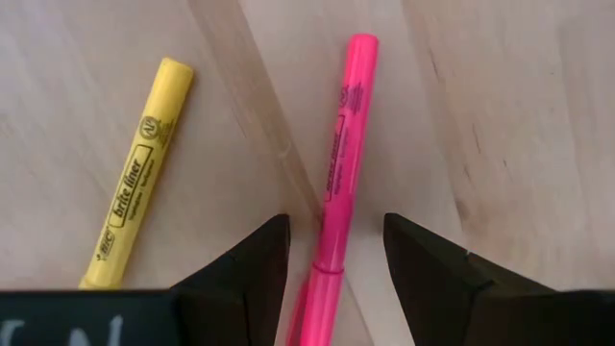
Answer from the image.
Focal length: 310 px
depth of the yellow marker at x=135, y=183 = 91 mm
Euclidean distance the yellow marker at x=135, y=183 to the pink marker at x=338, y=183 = 60 mm
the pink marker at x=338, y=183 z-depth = 95 mm
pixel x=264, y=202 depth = 100 mm
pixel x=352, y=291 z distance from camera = 111 mm
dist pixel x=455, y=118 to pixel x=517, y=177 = 32 mm
